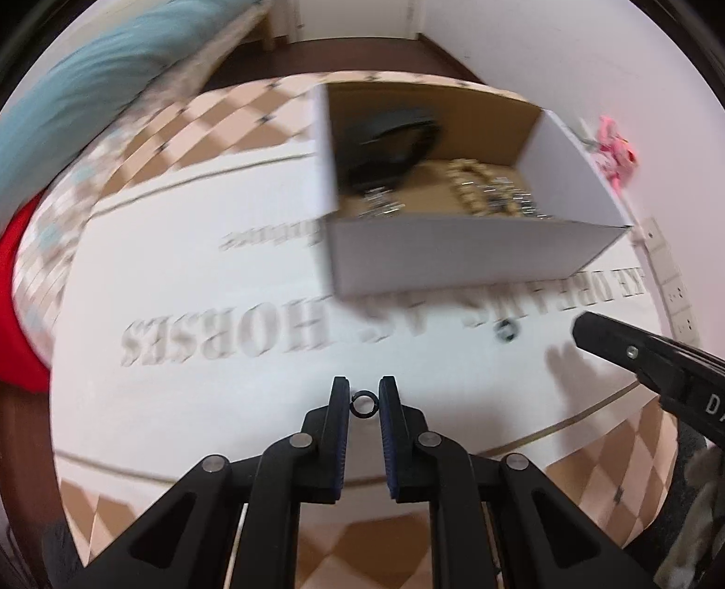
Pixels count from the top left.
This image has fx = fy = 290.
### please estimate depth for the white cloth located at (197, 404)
About 5.2 in from the camera.

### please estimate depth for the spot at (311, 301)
About 6.2 in from the camera.

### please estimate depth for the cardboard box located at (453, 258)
About 5.2 in from the camera.

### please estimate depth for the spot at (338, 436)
About 3.2 in from the camera.

